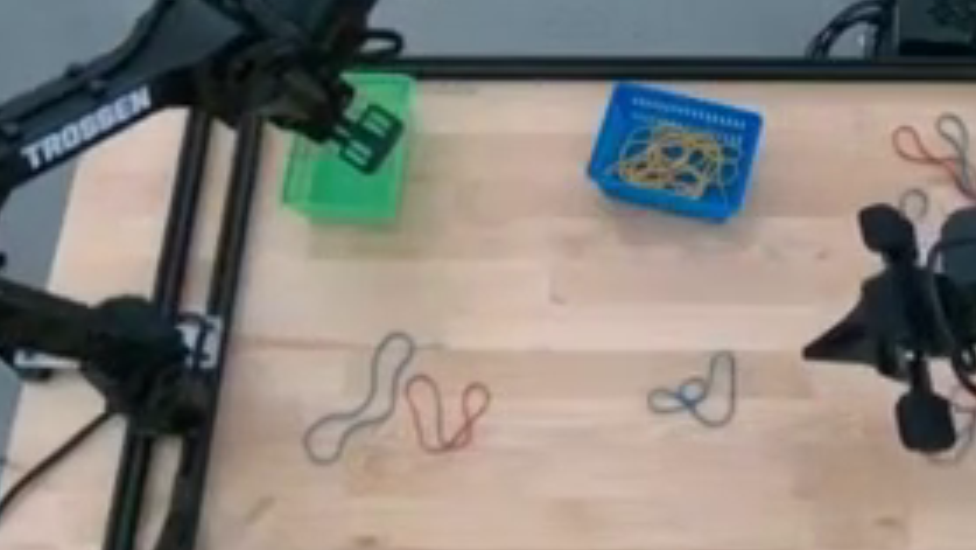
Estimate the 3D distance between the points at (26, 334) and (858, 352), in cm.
60.5
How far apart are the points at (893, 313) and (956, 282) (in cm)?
6.8
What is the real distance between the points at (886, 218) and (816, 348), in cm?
11.6
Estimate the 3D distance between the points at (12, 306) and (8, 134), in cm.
14.0
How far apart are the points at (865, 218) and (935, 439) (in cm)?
17.3
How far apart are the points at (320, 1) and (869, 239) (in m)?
0.453
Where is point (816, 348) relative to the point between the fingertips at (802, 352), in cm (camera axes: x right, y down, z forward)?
0.9, -0.4, -1.4
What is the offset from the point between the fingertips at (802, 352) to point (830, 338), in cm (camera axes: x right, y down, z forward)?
1.9, -1.3, -2.0
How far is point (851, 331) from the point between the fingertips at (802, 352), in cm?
4.7
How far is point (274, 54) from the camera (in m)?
0.801
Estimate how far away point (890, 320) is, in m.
0.772
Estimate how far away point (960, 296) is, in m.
0.804
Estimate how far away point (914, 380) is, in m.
0.831
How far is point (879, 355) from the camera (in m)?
0.834
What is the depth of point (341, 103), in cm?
96.0
